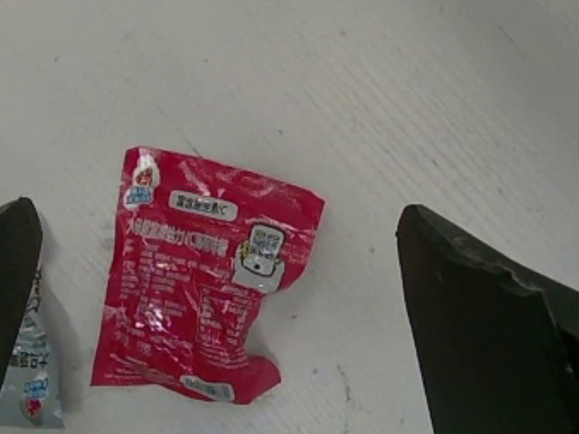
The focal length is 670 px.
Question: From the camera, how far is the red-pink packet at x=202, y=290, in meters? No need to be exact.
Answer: 0.27 m

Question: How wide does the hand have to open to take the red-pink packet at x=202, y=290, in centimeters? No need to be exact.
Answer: 8 cm

